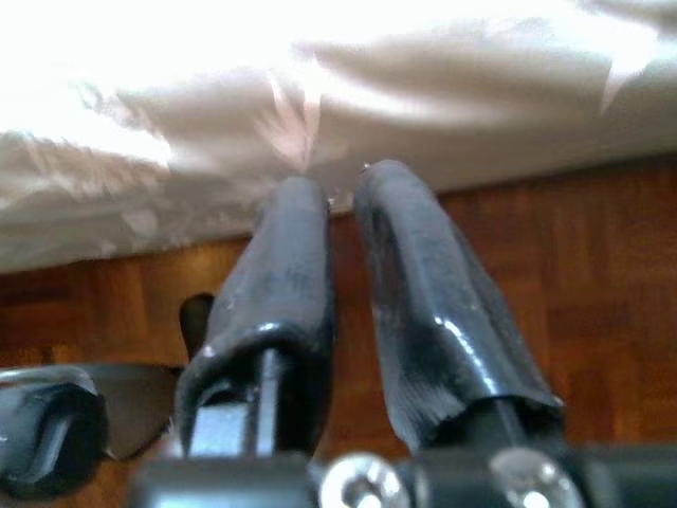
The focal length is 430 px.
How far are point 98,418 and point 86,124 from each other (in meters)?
0.243

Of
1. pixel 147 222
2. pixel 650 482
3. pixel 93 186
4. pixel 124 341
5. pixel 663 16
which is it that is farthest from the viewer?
pixel 124 341

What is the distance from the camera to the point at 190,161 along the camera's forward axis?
0.279m

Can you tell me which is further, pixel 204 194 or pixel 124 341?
pixel 124 341

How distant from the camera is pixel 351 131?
0.270 meters

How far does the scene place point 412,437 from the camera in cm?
7.4

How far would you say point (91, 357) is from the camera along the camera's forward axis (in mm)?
732

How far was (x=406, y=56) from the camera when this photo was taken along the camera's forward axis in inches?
9.40

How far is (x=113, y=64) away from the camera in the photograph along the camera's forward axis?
0.250 meters

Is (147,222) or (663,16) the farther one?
(147,222)

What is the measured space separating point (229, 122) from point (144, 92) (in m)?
0.052

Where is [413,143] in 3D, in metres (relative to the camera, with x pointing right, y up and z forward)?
(0.052, 0.072, 0.286)

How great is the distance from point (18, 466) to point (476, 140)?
14.45 inches

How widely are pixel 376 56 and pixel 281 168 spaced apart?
0.314 feet

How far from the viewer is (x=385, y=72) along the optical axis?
0.244m

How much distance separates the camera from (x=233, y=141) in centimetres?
27.1

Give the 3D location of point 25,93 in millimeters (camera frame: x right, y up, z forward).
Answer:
(-190, 95, 258)

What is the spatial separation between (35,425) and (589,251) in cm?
72.1

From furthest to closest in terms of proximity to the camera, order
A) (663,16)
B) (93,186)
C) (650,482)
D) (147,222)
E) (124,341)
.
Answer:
(124,341) > (147,222) > (93,186) > (663,16) > (650,482)

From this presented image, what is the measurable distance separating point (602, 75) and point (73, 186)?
345mm

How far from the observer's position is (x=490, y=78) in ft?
0.809

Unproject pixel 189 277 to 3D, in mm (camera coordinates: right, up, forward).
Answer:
(-239, -47, 686)
